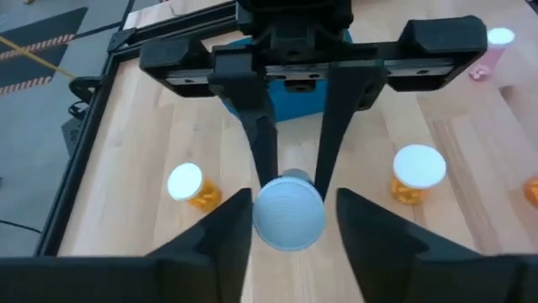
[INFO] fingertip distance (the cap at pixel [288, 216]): 0.8 cm
